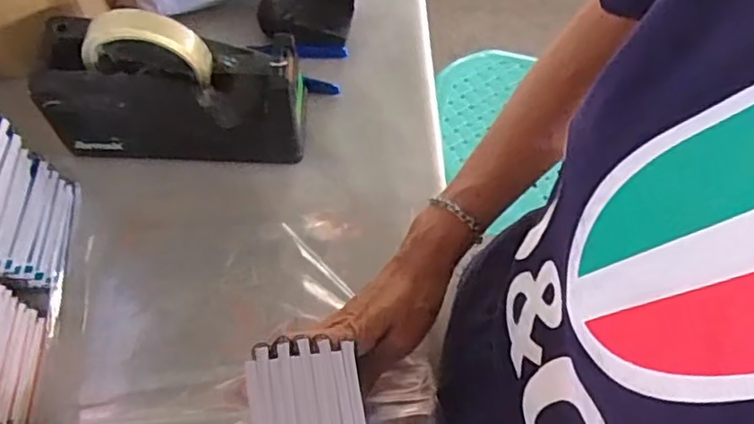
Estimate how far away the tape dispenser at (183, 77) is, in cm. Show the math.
Endpoints: (29, 78), (305, 92)
Real size ~ 22.3 cm
Size in pixels = sqrt((305 - 29)**2 + (92 - 78)**2) = 276 px
Focal length ~ 630 px
Distance = focal length * real size / size in pixels = 630 * 22.3 / 276 = 50.9 cm
